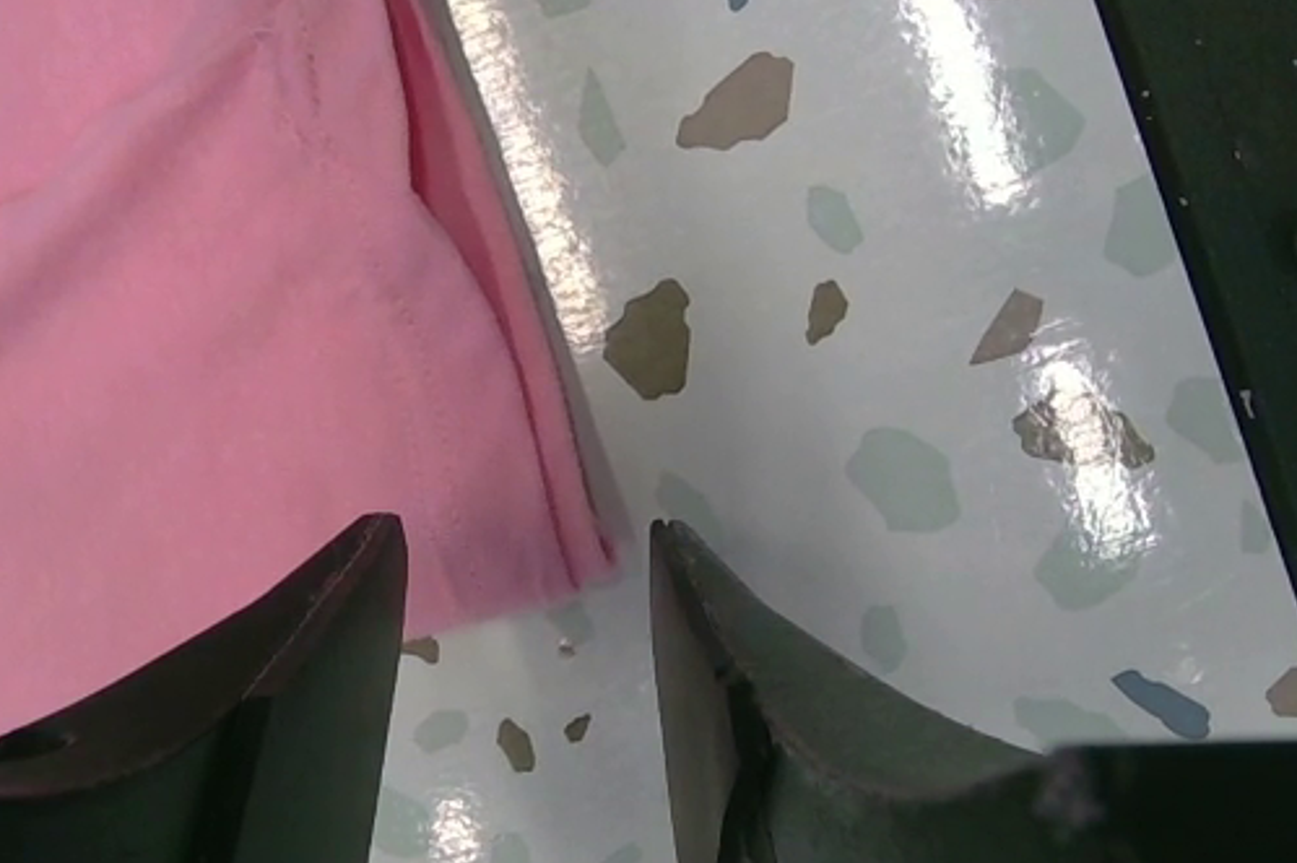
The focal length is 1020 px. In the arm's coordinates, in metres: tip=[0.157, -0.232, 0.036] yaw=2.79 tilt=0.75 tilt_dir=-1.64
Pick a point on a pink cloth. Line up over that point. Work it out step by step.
Pink cloth: pixel (128, 266)
Where the gripper would land: (568, 497)
Gap right in the picture ≈ -0.085 m
Gap up in the picture ≈ 0.039 m
Picture right, in the arm's axes = (cos(yaw), sin(yaw)) = (cos(2.79), sin(2.79)) = (-0.939, 0.344)
Picture up, in the arm's axes = (-sin(yaw), cos(yaw)) = (-0.344, -0.939)
Move = gap right × picture right + gap up × picture up = -0.085 × (-0.939, 0.344) + 0.039 × (-0.344, -0.939) = (0.066, -0.066) m
Target = tip + move = (0.157, -0.232) + (0.066, -0.066) = (0.223, -0.298) m
Distance to move = √(0.066² + (-0.066)²) = 0.093 m
Lined up before moving (within 0.02 m)? 0.093 ≥ 0.02, so no
